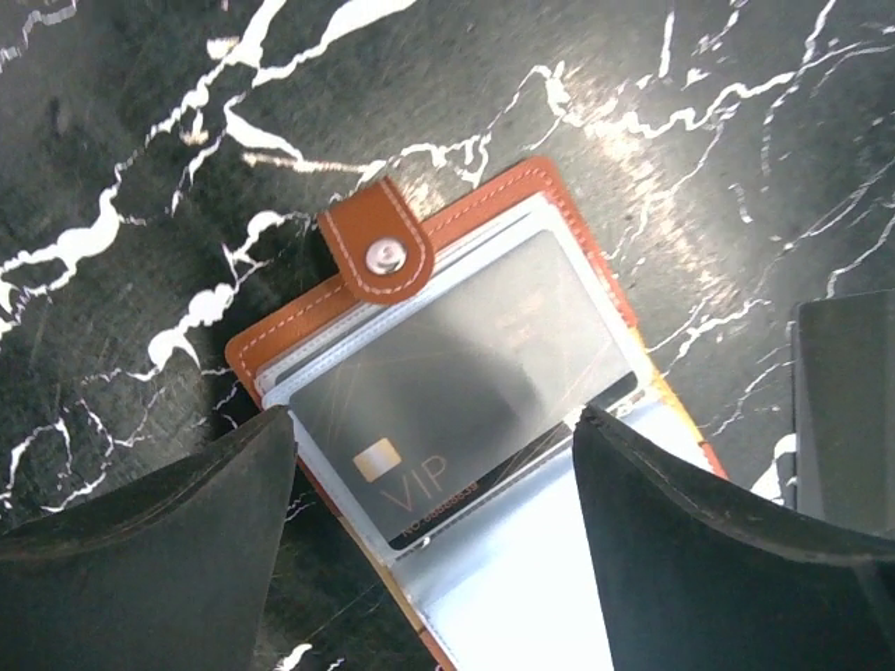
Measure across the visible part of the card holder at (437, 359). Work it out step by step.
True span ≈ 10.2 cm
Edges: (344, 525), (637, 321)
Apparent span = √((637 - 344)² + (525 - 321)²) = 357 px
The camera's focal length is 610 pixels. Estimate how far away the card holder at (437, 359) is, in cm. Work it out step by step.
Depth = focal length · true span / apparent span = 610 · 10.2 / 357 = 17.4 cm
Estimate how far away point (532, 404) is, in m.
0.172
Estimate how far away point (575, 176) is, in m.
0.175
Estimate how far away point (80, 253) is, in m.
0.155
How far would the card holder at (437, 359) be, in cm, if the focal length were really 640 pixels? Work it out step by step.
Depth = focal length · true span / apparent span = 640 · 10.2 / 357 = 18.3 cm
